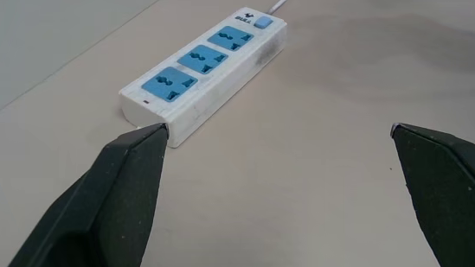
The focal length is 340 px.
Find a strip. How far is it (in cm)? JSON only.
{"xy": [202, 74], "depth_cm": 28.1}
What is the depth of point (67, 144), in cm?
25.9
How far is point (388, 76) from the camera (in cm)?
32.8
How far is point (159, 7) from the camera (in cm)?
41.1
